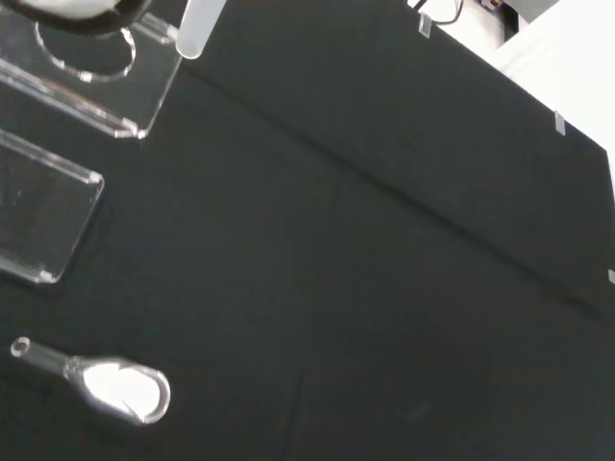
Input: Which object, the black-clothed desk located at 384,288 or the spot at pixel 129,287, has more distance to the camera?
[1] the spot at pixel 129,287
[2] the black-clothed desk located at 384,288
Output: 2
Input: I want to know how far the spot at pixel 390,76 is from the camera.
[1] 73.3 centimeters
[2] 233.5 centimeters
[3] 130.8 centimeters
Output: 1
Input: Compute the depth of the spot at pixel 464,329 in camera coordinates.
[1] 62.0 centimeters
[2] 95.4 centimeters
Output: 1
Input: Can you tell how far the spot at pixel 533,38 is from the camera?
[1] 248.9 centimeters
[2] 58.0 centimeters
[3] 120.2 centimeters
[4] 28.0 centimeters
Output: 3
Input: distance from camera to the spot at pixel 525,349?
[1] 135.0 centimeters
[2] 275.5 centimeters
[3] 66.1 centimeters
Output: 3
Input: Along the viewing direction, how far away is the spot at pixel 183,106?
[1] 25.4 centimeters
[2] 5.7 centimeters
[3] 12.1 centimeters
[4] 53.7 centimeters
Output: 4
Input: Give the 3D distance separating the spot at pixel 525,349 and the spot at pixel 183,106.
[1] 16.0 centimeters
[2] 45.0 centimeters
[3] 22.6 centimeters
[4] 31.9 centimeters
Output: 2
